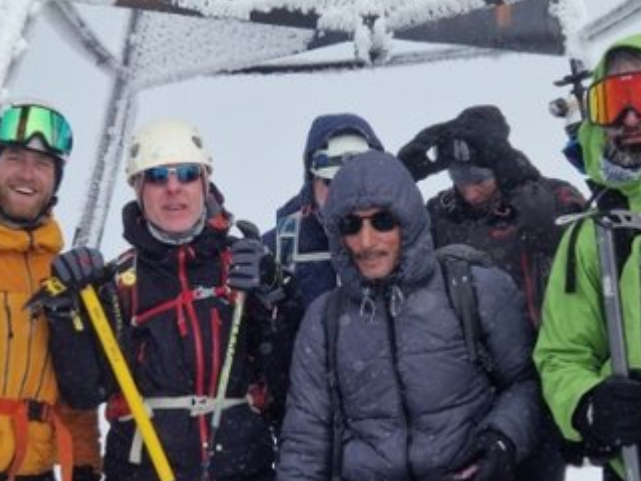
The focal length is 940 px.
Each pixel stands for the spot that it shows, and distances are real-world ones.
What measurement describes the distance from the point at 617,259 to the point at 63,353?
93.5 inches

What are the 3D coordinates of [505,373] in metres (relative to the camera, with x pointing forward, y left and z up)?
(3.71, -0.72, -0.52)

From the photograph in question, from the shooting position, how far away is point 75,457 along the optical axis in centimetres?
455

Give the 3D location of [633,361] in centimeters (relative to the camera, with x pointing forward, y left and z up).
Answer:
(328, -109, -42)

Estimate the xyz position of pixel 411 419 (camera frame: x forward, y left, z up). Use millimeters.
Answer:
(3611, -346, -675)

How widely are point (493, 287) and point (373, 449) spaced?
796mm

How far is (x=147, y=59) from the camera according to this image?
6.22 m

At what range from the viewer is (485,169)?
529 cm

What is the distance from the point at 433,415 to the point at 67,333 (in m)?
1.66

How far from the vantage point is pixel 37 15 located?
3754 millimetres

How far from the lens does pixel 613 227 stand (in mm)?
3314

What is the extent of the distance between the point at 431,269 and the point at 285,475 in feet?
3.24

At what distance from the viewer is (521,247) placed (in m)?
5.06

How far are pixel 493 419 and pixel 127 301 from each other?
5.68 ft

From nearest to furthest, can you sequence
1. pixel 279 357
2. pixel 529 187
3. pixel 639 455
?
1. pixel 639 455
2. pixel 279 357
3. pixel 529 187

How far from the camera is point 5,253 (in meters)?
4.36

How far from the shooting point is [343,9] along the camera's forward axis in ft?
18.2

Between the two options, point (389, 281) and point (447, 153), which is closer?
point (389, 281)

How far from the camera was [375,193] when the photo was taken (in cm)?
369

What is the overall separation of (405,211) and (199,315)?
1095mm

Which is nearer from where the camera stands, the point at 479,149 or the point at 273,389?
the point at 273,389

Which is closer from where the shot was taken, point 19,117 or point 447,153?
point 19,117

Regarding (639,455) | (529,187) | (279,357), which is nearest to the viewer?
(639,455)
